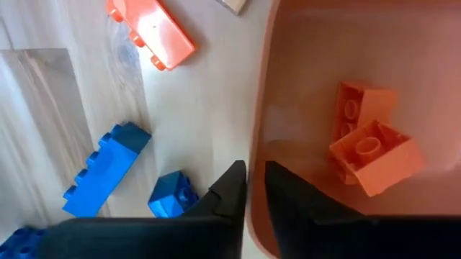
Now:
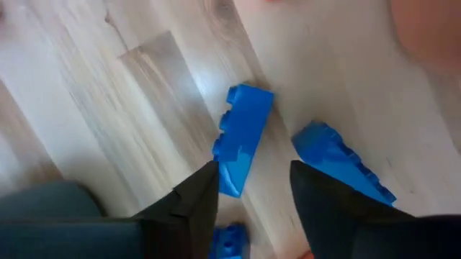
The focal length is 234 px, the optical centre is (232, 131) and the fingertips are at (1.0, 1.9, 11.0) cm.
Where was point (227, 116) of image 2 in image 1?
[93, 156]
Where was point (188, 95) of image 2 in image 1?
[71, 111]
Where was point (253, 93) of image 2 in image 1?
[124, 144]
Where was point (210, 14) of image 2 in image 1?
[113, 54]
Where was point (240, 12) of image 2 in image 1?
[142, 64]
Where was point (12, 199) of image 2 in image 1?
out of view
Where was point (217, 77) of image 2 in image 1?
[105, 109]
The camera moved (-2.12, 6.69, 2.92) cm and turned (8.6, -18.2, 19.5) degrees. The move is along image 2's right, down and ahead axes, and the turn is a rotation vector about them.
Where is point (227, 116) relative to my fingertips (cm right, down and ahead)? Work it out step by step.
Match in image 1: (93, 156)
Lens distortion: small
With the camera's turn undone = (93, 156) rotated by (-8.6, 18.2, -19.5) degrees = (196, 217)
Parallax in y = 217 − 116 = 101 px
Pixels from centre = 217 − 131 = 86 px
Depth = (focal length × move down − pixels from centre × move ahead) / parallax = (234 × 6.69 − 86 × 2.92) / 101 = (1565.46 − 251.12) / 101 = 1314.34 / 101 = 13.0 cm
Right of the camera = (x − centre x) × depth / focal length = (227 − 232) × 13.0 / 234 = -0.3 cm
Down from the camera = (y − centre y) × depth / focal length = (116 − 131) × 13.0 / 234 = -0.8 cm
Offset = (right, down, depth) − fingertips = (-0.3, -0.8, 13.0) − (1.0, 1.9, 11.0) = (-1.3, -2.7, 2.0) cm
Is that point where the fingertips would close? no
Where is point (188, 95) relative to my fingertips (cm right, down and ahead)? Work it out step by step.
Match in image 1: (71, 111)
Lens distortion: small
With the camera's turn undone = (71, 111) rotated by (-8.6, 18.2, -19.5) degrees = (169, 182)
Parallax in y = 182 − 95 = 87 px
Pixels from centre = 182 − 131 = 51 px
Depth = (focal length × move down − pixels from centre × move ahead) / parallax = (234 × 6.69 − 51 × 2.92) / 87 = (1565.46 − 148.92) / 87 = 1416.54 / 87 = 16.3 cm
Right of the camera = (x − centre x) × depth / focal length = (188 − 232) × 16.3 / 234 = -3.1 cm
Down from the camera = (y − centre y) × depth / focal length = (95 − 131) × 16.3 / 234 = -2.5 cm
Offset = (right, down, depth) − fingertips = (-3.1, -2.5, 16.3) − (1.0, 1.9, 11.0) = (-4.1, -4.4, 5.3) cm
Is that point where the fingertips would close? no
